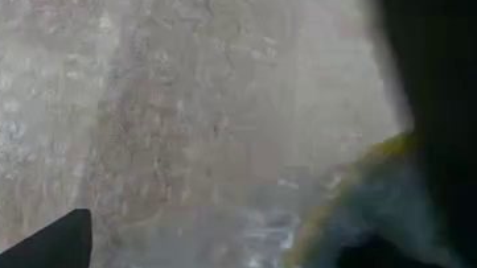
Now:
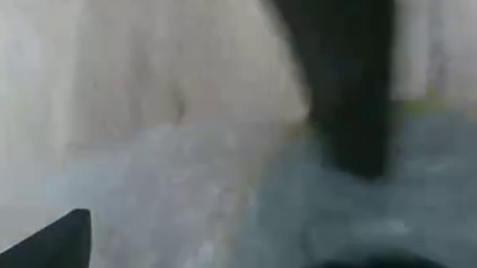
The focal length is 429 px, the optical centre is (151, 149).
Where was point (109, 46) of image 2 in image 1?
[145, 82]
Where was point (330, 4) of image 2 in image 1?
moved
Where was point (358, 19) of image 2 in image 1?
moved
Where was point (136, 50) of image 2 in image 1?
[183, 92]
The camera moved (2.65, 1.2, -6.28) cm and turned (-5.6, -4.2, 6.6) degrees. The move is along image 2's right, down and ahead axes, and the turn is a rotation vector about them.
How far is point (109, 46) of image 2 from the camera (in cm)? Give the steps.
Same point in image 1: (145, 82)
Lens distortion: small
With the camera's turn undone = (145, 82) rotated by (5.6, 4.2, -6.6) degrees = (166, 38)
Disparity in x = 166 - 109 = 57 px
Pixels from centre = 166 - 151 = 15 px
Depth = (focal length * move right - pixels from centre * move ahead) / disparity = (429 * 2.65 - 15 * (-6.28)) / 57 = (1136.85 - (-94.2)) / 57 = 1231.05 / 57 = 21.6 cm
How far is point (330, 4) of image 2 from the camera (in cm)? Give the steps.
Same point in image 1: it moved, so can't triangulate
Estimated depth ~ 8.4 cm
